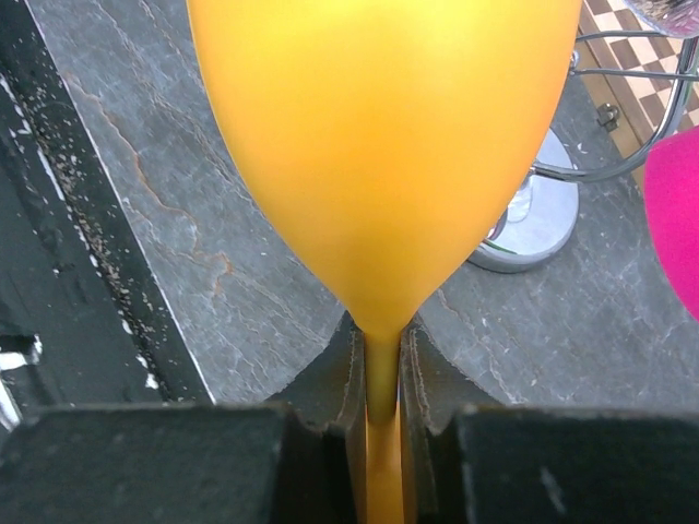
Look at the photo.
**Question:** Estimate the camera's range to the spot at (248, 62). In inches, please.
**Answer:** The camera is 3.2 inches from the spot at (248, 62).

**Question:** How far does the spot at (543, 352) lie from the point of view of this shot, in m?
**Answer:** Its depth is about 0.350 meters.

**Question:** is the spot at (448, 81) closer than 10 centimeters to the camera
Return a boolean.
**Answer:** true

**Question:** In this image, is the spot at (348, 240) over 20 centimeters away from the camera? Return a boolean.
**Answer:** false

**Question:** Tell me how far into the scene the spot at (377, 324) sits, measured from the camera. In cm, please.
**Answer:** Close to 11.0 centimeters.

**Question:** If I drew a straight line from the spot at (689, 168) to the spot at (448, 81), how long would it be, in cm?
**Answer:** Roughly 12.7 centimeters.

